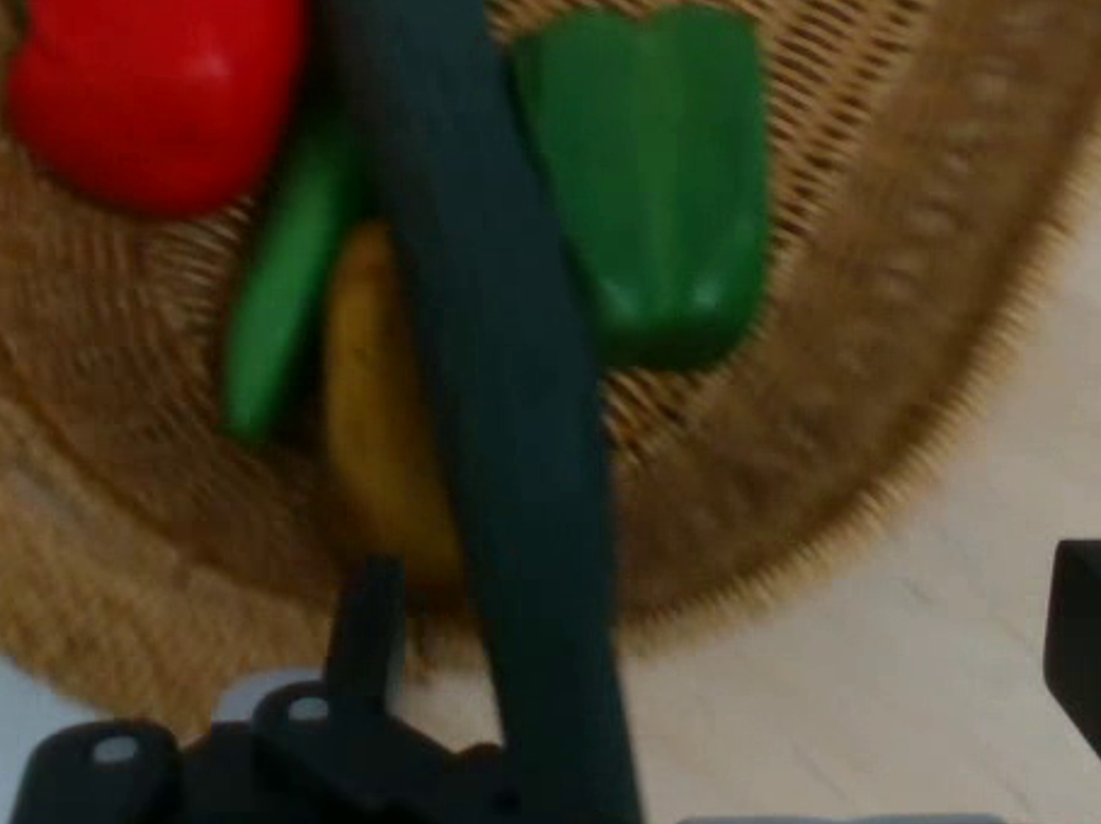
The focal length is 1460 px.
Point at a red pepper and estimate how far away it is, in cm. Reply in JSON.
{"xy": [161, 59], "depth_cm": 33.2}
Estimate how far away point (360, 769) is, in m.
0.127
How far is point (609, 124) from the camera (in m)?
0.329
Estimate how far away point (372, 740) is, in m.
0.131
